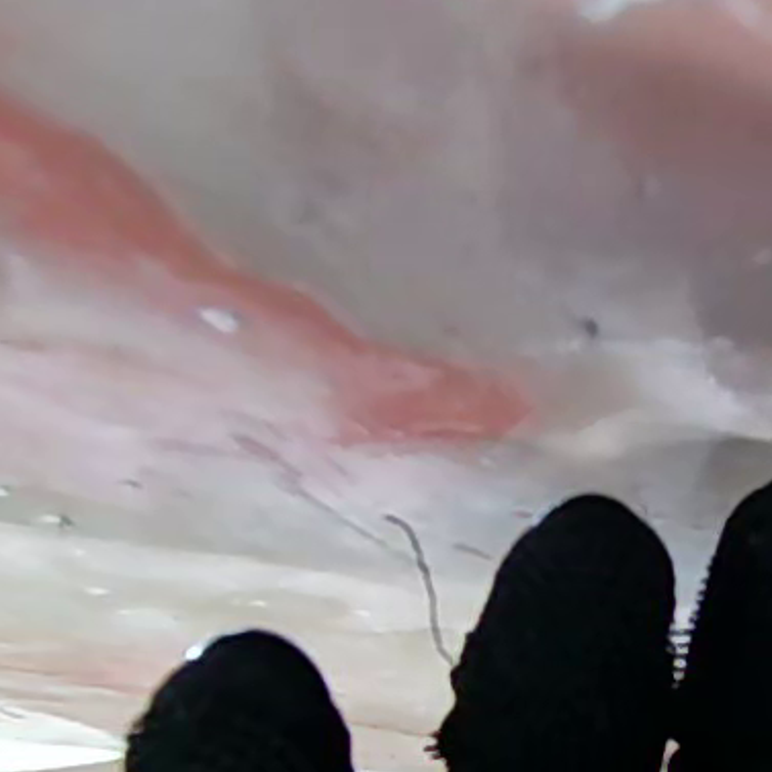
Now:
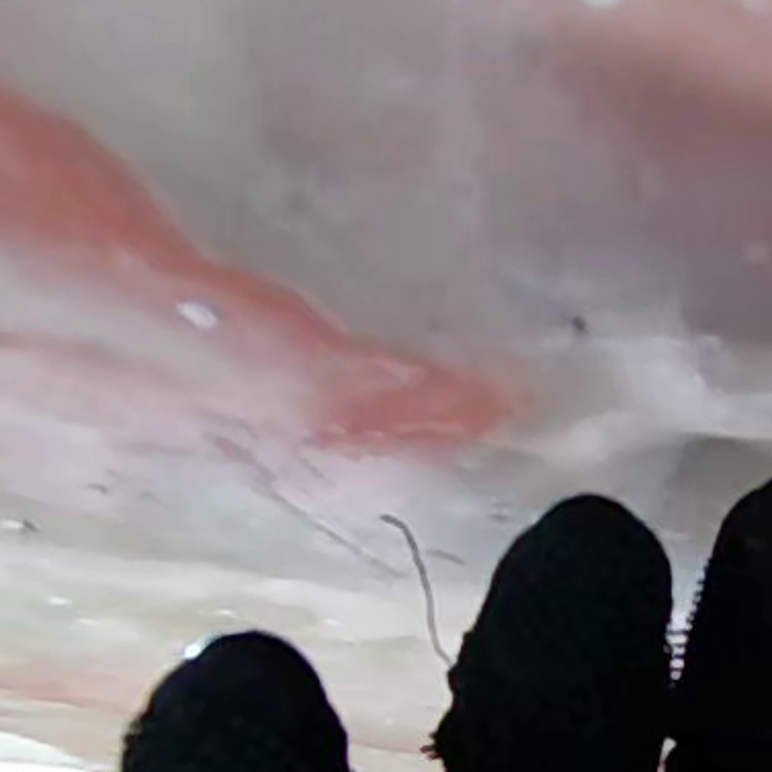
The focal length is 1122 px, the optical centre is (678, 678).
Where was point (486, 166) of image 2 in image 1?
[495, 177]
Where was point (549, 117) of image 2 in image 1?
[555, 130]
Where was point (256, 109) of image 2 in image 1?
[270, 124]
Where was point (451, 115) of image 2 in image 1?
[459, 129]
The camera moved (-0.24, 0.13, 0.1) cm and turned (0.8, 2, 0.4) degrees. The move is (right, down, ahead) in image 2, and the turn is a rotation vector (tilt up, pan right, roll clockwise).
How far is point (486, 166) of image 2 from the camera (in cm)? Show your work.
In image 1: (495, 177)
Lens distortion: small
Corrected for the turn = (495, 177) rotated by (-0.8, -2, -0.4) degrees = (452, 194)
Disparity in x = 452 - 486 = -34 px
Pixels from centre = 452 - 678 = -226 px
Depth = (focal length * move right - pixels from centre * move ahead) / disparity = (1122 * (-0.24) - (-226) * 0.1) / (-34) = (-269.28 - (-22.6)) / (-34) = -246.68 / (-34) = 7.3 cm
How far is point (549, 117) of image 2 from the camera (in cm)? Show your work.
In image 1: (555, 130)
Lens distortion: small
Corrected for the turn = (555, 130) rotated by (-0.8, -2, -0.4) degrees = (512, 148)
Disparity in x = 512 - 549 = -37 px
Pixels from centre = 512 - 678 = -166 px
Depth = (focal length * move right - pixels from centre * move ahead) / disparity = (1122 * (-0.24) - (-166) * 0.1) / (-37) = (-269.28 - (-16.6)) / (-37) = -252.68 / (-37) = 6.8 cm
